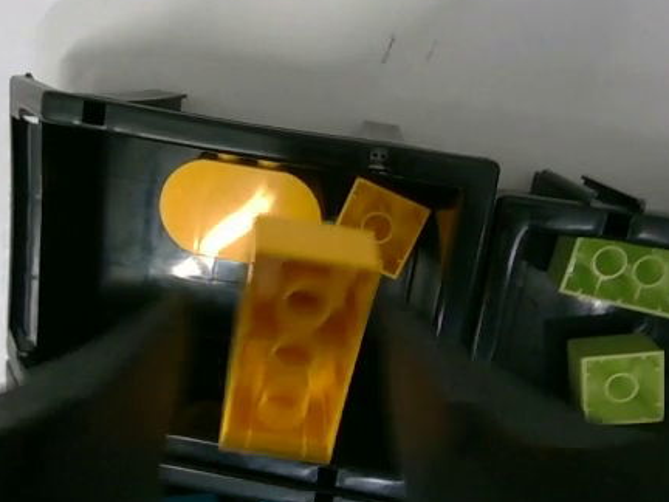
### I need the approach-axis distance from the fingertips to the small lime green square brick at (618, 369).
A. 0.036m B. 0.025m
A. 0.036m

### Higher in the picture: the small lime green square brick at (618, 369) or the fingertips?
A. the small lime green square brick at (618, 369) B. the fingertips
B. the fingertips

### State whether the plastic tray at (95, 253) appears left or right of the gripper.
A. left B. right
A. left

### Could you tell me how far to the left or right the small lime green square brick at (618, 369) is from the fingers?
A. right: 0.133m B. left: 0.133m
A. right: 0.133m

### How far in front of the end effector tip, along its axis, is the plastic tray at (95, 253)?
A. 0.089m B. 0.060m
A. 0.089m

